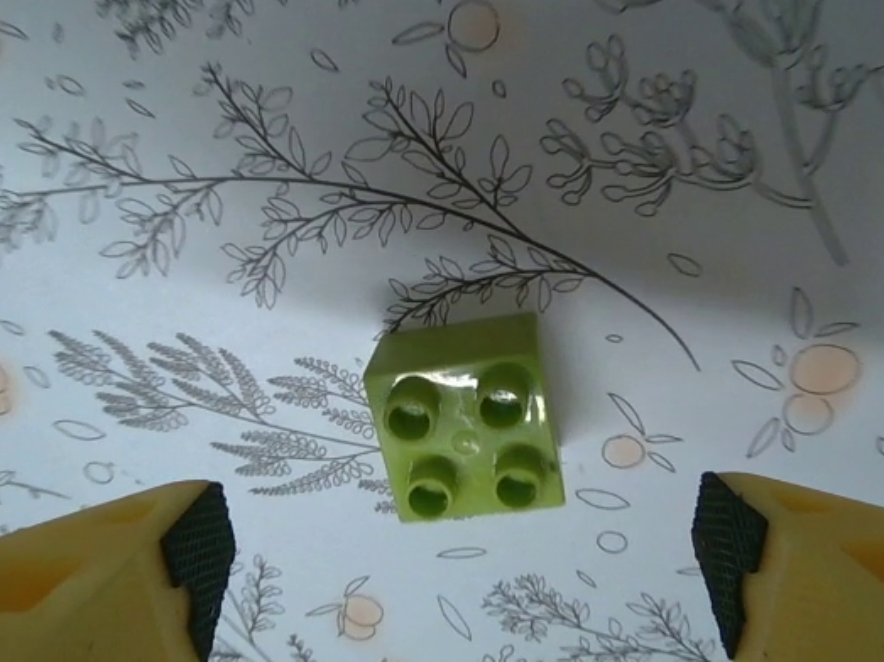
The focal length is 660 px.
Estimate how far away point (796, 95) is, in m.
0.12
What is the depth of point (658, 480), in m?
0.14
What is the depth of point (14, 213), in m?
0.13
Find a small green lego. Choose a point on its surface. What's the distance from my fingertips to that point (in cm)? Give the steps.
Where the fingertips would meet: pixel (462, 507), depth ≈ 9.3 cm
Small green lego: pixel (455, 390), depth ≈ 11.5 cm
Ahead = object depth − fingertip depth = 11.5 − 9.3 = 2.2 cm
Right of the fingertips ≈ -0.1 cm
Down from the fingertips ≈ -1.2 cm
Distance = √(ahead² + right² + down²) = √(2.2² + (-0.1)² + (-1.2)²) = 2.5 cm
